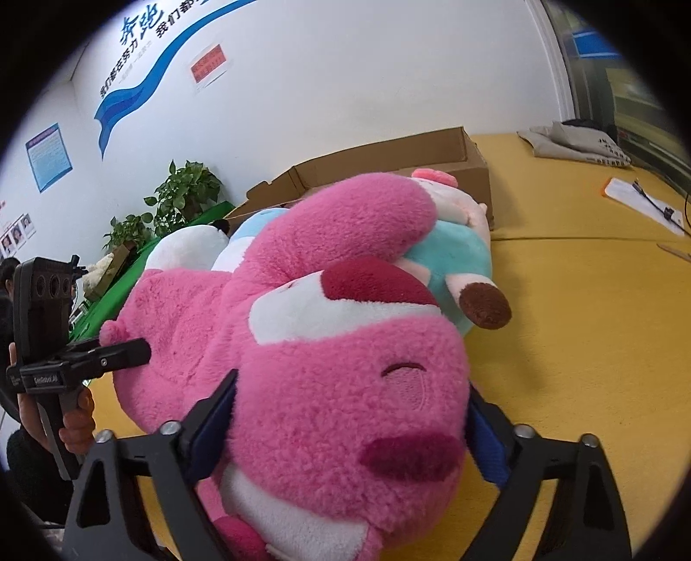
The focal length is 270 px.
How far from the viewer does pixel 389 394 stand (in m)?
0.079

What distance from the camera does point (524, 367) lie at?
0.151m

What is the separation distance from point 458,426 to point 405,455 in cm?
2.5

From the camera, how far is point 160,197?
110.9 cm

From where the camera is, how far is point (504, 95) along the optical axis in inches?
25.65

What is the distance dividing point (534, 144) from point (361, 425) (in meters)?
0.756

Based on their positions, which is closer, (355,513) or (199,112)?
(355,513)

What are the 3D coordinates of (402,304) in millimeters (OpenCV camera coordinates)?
(20, 3, 98)

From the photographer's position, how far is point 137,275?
92.4 centimetres

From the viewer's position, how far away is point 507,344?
0.171 m

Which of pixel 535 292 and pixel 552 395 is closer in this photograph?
pixel 552 395

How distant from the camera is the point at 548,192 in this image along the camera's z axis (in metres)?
0.319

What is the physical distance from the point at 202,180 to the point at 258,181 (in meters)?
0.311

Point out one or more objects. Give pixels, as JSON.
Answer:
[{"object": "yellow worktop", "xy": [583, 345]}]

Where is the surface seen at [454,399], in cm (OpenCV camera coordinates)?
(3.7, 3.6, 8.1)

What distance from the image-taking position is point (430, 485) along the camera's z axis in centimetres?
6.7

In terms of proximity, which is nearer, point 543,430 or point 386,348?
point 386,348

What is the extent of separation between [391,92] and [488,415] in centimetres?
109.9
